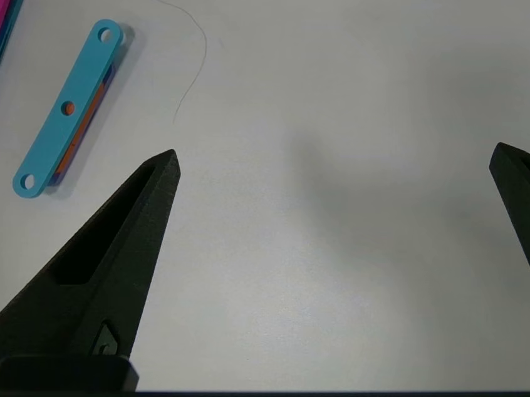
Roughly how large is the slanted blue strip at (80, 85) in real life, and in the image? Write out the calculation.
Actual span ≈ 11.7 cm
Edges: (23, 196), (114, 22)
Apparent span = sqrt((114 - 23)^2 + (196 - 22)^2) = 196 px
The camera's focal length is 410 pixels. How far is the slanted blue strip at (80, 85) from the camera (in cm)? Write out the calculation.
Depth = focal length * actual span / apparent span = 410 * 11.7 / 196 = 24.5 cm
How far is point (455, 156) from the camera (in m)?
0.22
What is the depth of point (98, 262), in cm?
8.3
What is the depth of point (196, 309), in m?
0.23
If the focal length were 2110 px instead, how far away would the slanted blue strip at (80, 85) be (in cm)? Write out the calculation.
Depth = focal length * actual span / apparent span = 2110 * 11.7 / 196 = 126.0 cm
